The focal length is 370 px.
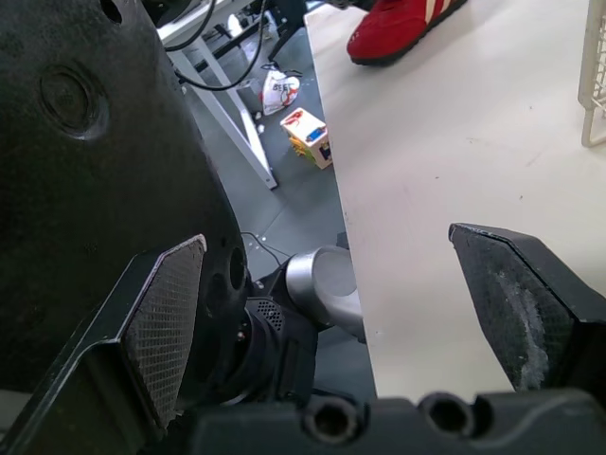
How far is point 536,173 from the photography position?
0.256 m

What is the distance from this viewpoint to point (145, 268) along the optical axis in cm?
7.7

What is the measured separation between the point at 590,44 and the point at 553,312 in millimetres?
206

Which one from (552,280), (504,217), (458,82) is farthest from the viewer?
(458,82)

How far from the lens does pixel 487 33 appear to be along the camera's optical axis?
1.231 ft

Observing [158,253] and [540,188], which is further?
[540,188]

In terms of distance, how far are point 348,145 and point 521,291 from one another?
0.306m

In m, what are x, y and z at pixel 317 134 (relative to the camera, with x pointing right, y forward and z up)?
(0.056, 1.384, 0.348)

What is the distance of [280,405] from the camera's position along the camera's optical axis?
0.174 feet

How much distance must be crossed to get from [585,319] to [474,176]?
0.782ft

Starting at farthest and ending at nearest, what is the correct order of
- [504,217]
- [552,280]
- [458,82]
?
[458,82], [504,217], [552,280]

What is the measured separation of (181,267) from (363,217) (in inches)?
8.90

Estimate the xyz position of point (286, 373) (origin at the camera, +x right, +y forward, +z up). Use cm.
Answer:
(-1.4, 32.8, -13.0)

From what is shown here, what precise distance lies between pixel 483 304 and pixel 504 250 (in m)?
0.017

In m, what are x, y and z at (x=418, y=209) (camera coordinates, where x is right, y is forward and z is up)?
(0.088, 0.281, 0.014)

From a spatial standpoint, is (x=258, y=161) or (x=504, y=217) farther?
(x=258, y=161)

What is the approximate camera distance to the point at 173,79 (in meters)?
0.188

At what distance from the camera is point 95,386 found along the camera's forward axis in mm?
60

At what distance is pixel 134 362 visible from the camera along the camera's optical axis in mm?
64

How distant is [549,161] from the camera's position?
0.842 ft

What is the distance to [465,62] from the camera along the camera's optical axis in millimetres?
362

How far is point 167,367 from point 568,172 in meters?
0.276

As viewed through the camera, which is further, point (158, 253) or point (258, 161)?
point (258, 161)
